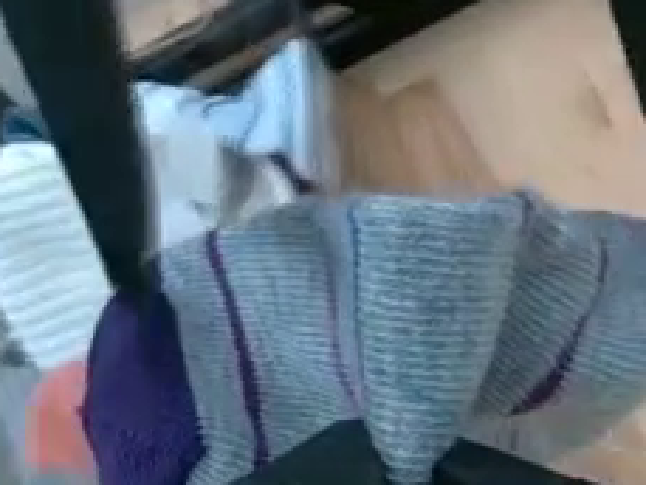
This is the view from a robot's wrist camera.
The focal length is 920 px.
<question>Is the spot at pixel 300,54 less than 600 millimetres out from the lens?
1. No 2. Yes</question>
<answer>2</answer>
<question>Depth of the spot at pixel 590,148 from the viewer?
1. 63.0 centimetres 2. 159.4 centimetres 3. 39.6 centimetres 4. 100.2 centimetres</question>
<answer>3</answer>
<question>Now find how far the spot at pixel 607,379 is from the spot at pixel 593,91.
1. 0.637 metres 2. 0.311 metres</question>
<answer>2</answer>
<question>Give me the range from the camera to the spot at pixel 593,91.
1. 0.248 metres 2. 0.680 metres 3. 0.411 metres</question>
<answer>3</answer>
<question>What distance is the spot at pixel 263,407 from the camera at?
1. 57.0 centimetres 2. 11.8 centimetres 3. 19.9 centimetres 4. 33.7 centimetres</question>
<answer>2</answer>
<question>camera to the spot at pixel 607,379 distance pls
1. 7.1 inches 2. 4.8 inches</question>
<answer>2</answer>
